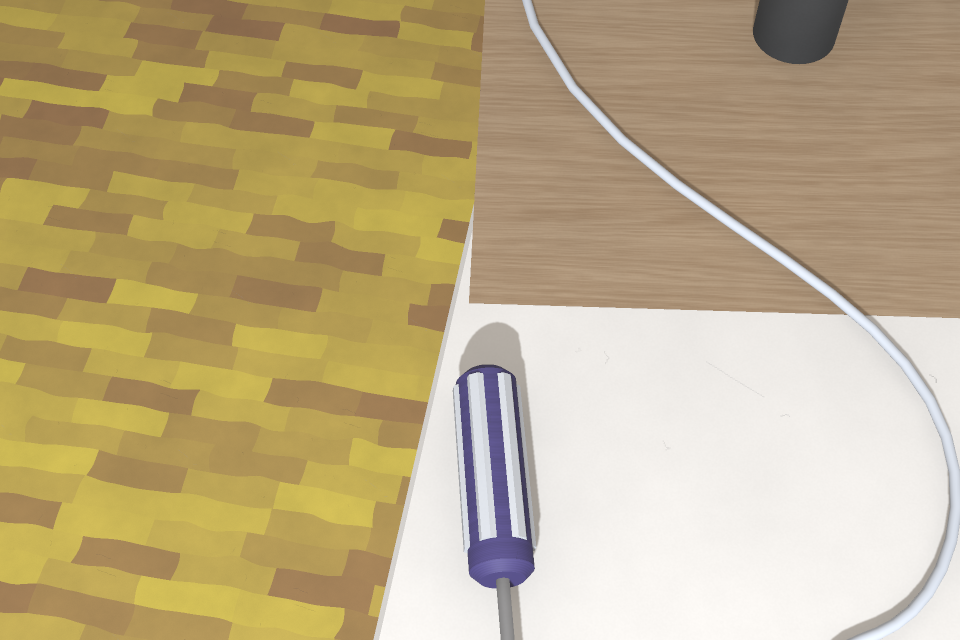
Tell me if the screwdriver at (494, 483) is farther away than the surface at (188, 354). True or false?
false

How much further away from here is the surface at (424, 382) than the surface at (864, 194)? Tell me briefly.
Estimated 31.2 inches.

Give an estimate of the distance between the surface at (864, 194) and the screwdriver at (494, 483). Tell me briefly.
Straight line: 7.5 inches.

